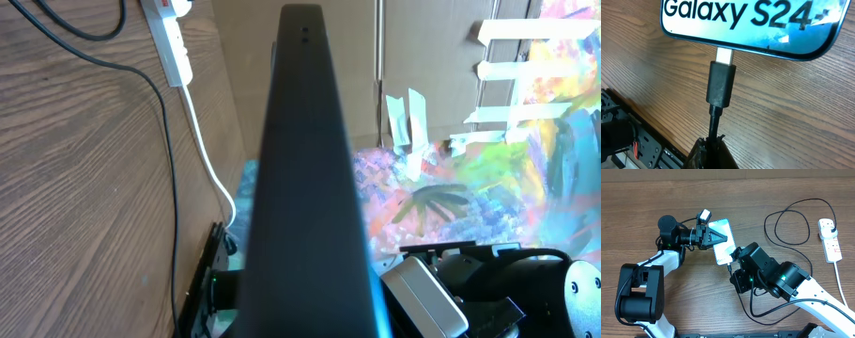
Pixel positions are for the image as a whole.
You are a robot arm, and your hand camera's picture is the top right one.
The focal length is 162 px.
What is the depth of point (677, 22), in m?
0.07
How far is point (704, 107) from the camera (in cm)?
31.2
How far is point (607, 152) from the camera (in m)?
0.28
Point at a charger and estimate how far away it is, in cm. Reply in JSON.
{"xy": [721, 84], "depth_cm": 8.1}
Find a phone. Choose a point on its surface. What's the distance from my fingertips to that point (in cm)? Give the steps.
Where the fingertips would meet: at (714, 148), depth ≈ 9.5 cm
Phone: at (756, 27), depth ≈ 5.9 cm
Forward = object depth - fingertip depth = 5.9 - 9.5 = -3.6 cm
Right of the fingertips ≈ 1.6 cm
Down from the fingertips ≈ -5.7 cm
Distance = sqrt(forward^2 + right^2 + down^2) = sqrt((-3.6)^2 + 1.6^2 + (-5.7)^2) = 6.9 cm
